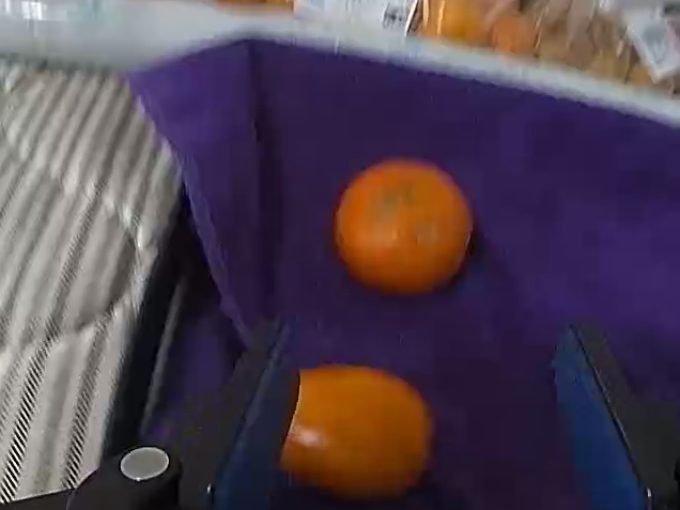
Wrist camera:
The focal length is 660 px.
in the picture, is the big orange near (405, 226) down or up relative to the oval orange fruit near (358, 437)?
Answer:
Up
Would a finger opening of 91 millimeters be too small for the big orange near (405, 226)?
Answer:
No
